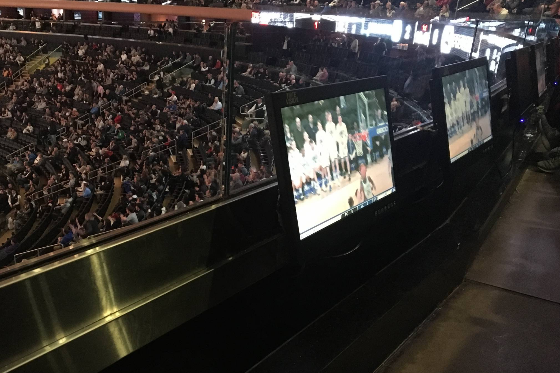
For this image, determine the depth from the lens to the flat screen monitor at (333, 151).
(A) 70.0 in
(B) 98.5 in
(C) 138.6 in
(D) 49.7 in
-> (D) 49.7 in
